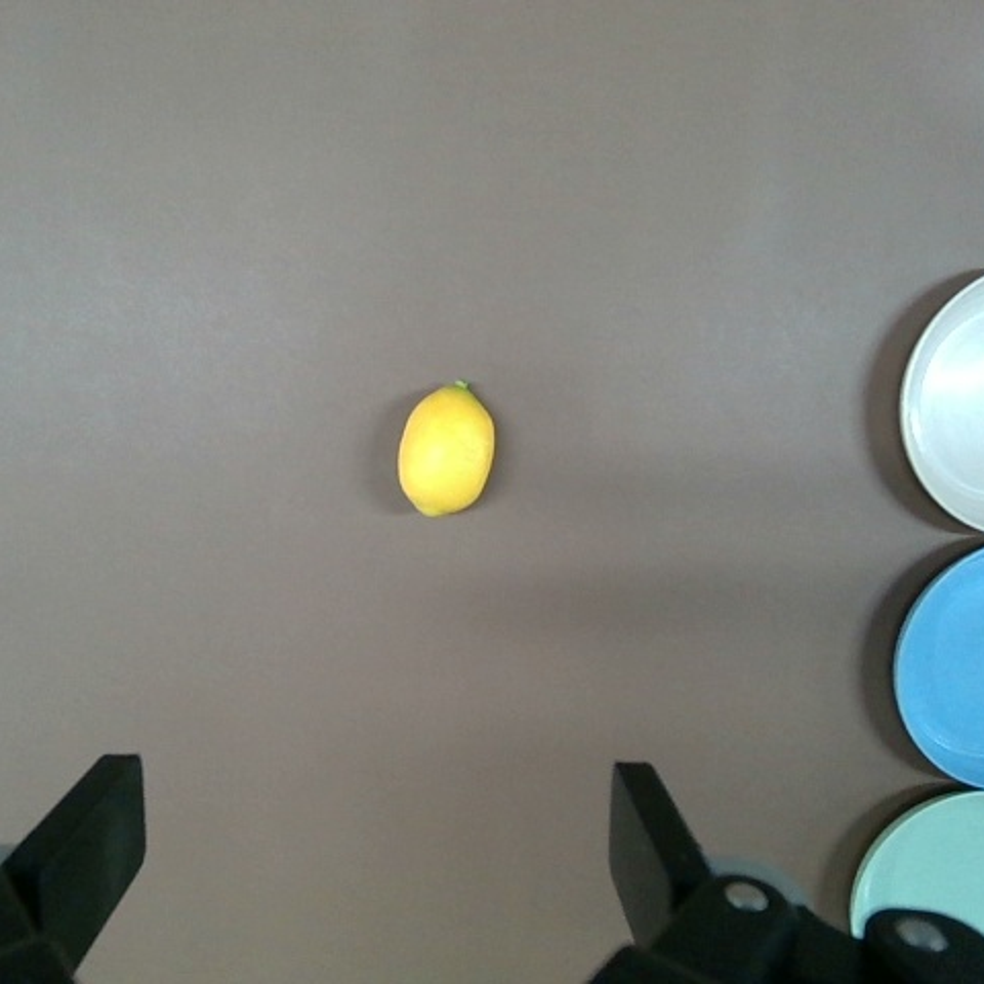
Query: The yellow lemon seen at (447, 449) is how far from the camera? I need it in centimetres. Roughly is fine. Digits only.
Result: 51
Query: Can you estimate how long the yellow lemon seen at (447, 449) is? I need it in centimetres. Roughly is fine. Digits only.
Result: 9
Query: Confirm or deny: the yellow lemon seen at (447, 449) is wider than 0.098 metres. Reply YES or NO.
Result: NO
